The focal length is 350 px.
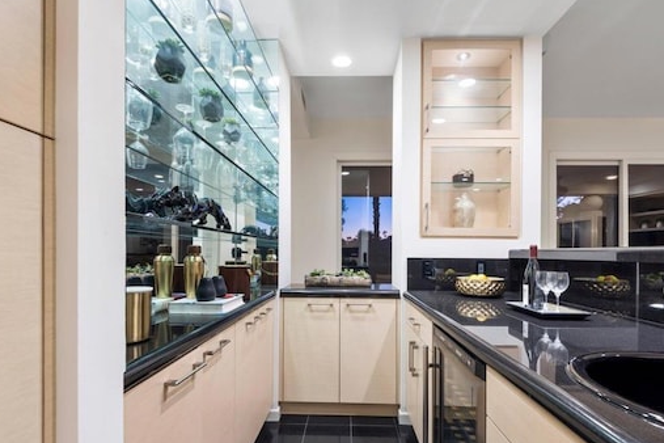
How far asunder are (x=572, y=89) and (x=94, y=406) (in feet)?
13.8

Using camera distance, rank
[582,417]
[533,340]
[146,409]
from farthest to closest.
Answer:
[533,340] > [146,409] > [582,417]

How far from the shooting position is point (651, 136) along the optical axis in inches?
159

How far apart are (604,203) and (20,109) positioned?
497cm

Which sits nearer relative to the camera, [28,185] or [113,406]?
[28,185]

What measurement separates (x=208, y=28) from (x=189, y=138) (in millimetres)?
580

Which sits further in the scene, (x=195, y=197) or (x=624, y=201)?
(x=624, y=201)

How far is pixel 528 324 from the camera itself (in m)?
1.21

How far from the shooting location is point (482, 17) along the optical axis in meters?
2.17

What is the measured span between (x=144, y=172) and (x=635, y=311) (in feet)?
6.41

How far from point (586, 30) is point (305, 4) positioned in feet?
6.45

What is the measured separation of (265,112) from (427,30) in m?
1.20

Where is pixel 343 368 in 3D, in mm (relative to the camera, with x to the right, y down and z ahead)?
(85, 1031, 2339)

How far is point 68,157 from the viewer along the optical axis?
2.12 feet

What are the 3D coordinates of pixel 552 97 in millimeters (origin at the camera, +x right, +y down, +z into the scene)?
(2232, -1239, 3546)

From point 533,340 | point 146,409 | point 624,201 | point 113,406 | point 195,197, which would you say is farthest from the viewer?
point 624,201

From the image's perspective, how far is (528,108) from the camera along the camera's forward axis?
234 cm

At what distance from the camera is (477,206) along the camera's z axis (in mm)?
2482

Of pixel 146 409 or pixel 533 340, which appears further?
pixel 533 340

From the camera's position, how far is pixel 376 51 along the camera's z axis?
255cm

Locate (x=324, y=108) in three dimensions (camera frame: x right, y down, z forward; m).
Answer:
(-0.08, -1.22, 3.86)

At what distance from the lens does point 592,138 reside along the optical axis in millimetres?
4068

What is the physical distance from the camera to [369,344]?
2332 millimetres
